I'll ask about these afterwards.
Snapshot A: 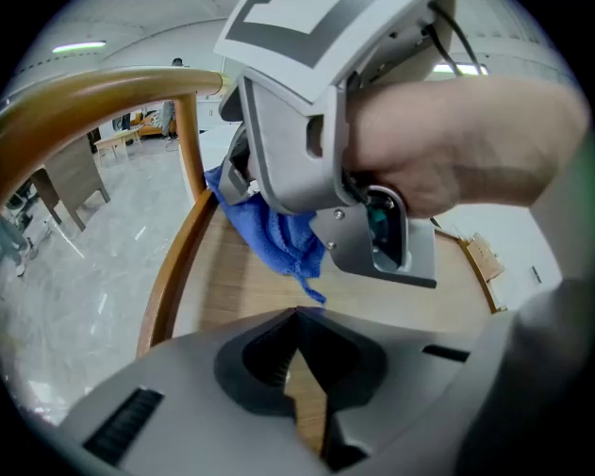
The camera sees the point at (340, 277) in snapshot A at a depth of 13.9 centimetres.
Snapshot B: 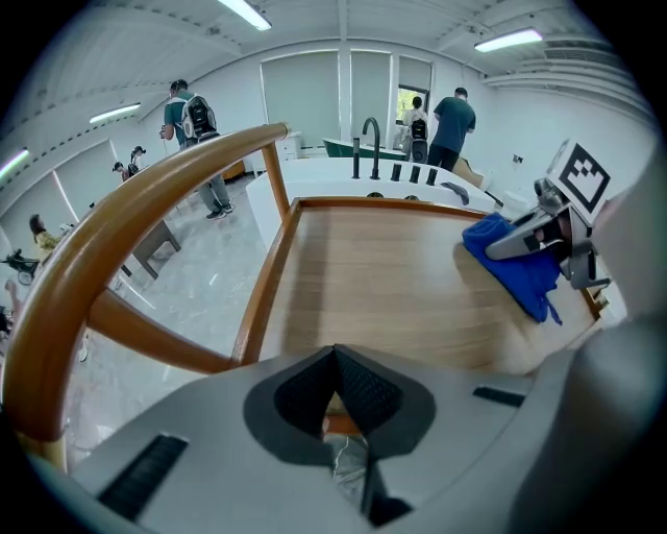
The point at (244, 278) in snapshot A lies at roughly 11.6 centimetres from the camera.
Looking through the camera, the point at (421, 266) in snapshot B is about 17.9 centimetres away.
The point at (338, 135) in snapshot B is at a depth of 279.7 centimetres.
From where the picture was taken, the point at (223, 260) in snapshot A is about 11.9 centimetres away.
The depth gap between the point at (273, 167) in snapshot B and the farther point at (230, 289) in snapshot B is 80.2 centimetres.
